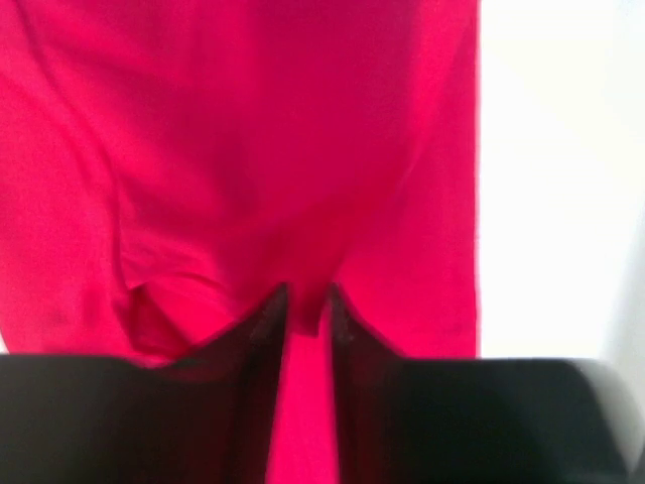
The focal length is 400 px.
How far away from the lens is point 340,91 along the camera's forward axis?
158 mm

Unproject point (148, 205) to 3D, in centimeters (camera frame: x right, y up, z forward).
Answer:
(-7.5, 1.7, 16.8)

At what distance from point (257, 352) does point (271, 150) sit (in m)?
0.105

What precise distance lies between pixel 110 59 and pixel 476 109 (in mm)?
150

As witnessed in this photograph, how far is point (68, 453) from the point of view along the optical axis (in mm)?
28

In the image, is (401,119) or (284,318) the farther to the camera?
(401,119)

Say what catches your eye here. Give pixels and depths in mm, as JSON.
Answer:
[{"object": "crimson t-shirt", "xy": [252, 151], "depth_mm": 167}]

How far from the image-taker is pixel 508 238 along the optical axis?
0.615 feet

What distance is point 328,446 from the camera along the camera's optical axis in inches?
8.29

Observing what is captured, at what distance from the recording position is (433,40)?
0.506 ft

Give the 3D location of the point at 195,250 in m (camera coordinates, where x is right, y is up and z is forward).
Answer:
(-0.057, -0.002, 0.174)

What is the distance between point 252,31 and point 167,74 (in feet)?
0.123

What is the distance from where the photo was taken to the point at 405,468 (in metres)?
0.029

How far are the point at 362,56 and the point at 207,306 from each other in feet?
0.425

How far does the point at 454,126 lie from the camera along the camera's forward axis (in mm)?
167

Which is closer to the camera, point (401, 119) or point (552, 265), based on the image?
point (401, 119)

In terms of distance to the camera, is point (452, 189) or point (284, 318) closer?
point (284, 318)

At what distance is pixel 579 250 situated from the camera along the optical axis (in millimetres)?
192
